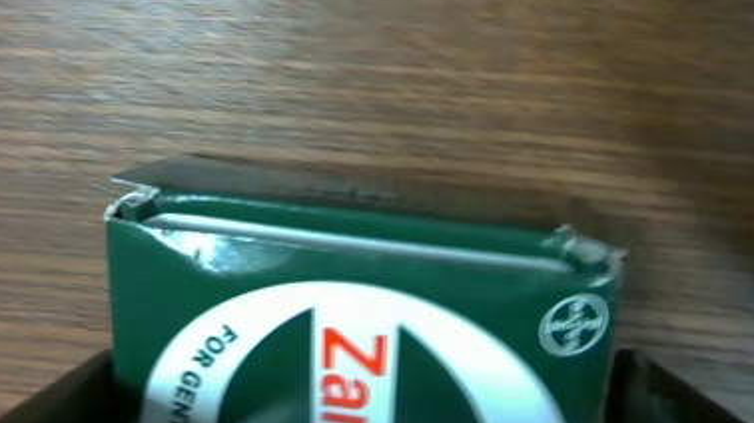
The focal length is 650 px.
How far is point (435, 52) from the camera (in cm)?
9.6
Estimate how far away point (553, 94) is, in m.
0.10
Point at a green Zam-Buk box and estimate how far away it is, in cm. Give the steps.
Pixel: (364, 318)
Endpoints: (114, 334), (609, 334)
Span in the image = 609 - 114 = 495 px
Actual span ~ 5.8 cm
Distance = focal length * actual span / span in the image = 650 * 5.8 / 495 = 7.6 cm
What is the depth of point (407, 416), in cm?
7.5
